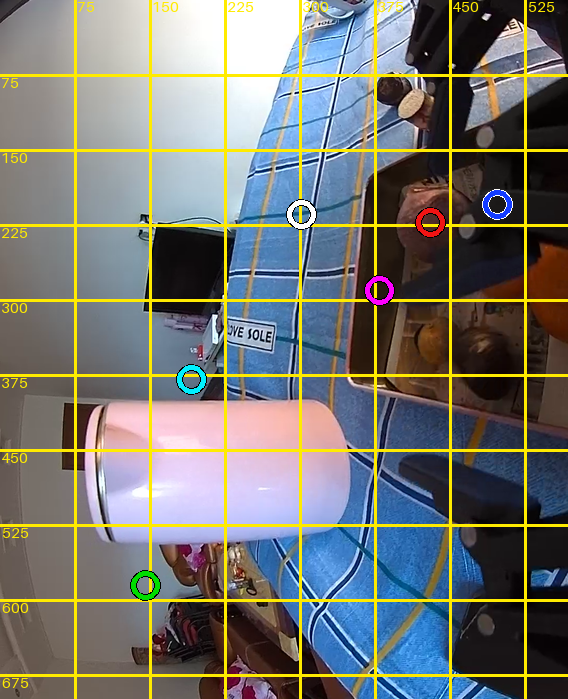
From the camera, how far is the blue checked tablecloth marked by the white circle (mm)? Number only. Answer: 366
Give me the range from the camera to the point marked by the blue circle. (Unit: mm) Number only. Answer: 59
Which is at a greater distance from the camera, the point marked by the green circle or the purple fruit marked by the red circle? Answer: point marked by the green circle
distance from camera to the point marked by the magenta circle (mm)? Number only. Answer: 210
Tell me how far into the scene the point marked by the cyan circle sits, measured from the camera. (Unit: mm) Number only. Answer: 3680
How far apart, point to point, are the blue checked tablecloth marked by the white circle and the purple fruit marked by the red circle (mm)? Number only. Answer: 245
